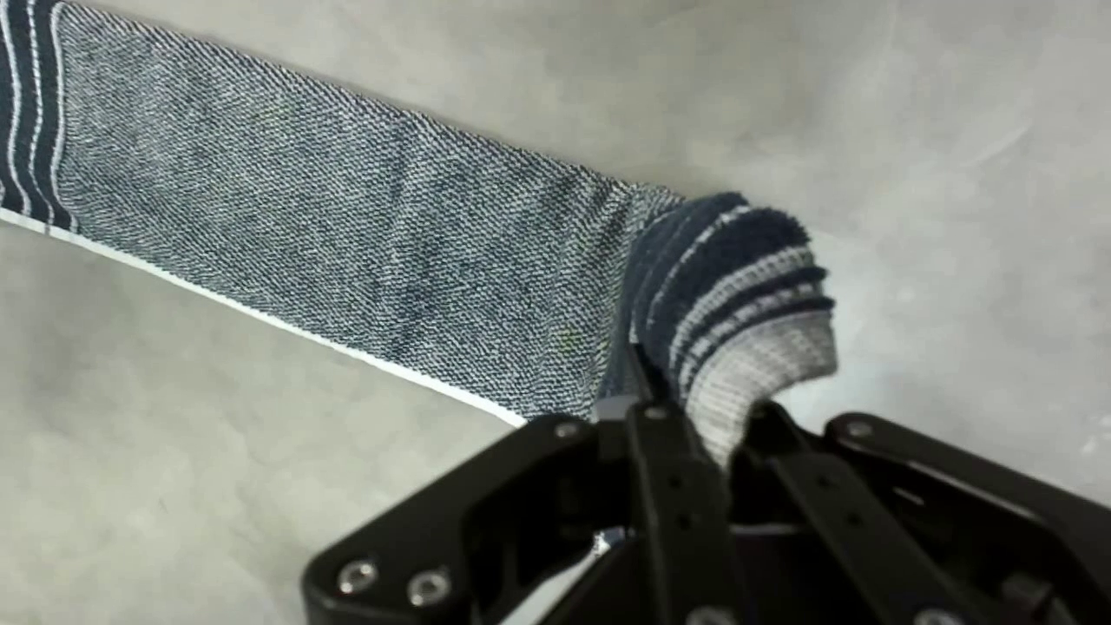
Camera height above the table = 33.9 centimeters
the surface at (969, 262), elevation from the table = 0.0 centimeters
